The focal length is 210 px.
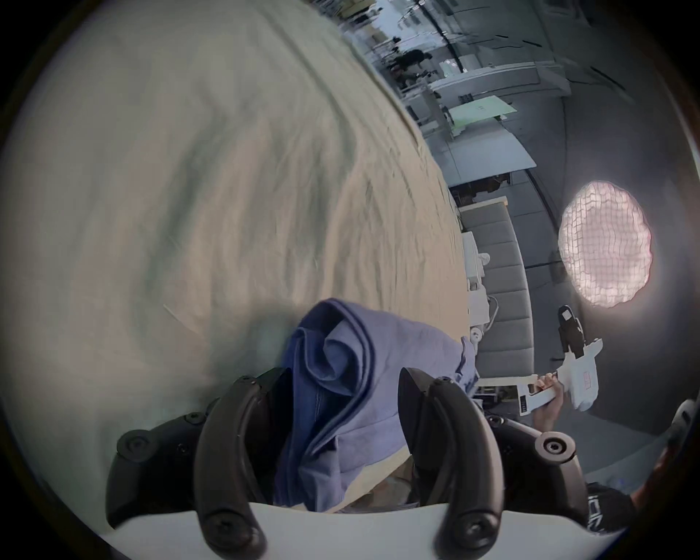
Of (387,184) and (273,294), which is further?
(387,184)

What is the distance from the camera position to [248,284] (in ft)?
0.32

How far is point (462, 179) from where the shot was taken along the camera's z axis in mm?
2544

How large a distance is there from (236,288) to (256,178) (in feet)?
0.22

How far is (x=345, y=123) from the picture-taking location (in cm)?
21.1

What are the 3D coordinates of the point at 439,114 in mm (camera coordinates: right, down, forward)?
(1381, -2562, 2312)

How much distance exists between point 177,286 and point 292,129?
5.79 inches

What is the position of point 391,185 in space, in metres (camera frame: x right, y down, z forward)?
(0.061, -0.142, 0.284)

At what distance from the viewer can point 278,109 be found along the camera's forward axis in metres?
0.13

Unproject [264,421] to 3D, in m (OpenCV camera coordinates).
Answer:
(-0.037, 0.061, 0.072)

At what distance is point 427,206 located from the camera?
0.47m

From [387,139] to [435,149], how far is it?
394.8 cm

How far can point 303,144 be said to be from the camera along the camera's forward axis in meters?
0.14

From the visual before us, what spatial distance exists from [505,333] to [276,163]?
48.18 inches

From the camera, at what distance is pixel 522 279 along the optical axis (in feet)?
2.99

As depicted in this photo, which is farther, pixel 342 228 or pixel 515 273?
pixel 515 273

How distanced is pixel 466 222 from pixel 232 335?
4.973ft

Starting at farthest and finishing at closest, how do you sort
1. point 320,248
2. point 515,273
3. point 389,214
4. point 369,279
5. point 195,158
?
point 515,273 → point 389,214 → point 369,279 → point 320,248 → point 195,158

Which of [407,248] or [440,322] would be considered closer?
[407,248]

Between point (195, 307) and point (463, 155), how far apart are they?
3.90 m

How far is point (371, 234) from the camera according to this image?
0.21 metres

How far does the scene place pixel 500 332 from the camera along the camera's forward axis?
90.6 cm

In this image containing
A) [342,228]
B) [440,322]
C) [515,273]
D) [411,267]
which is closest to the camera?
[342,228]
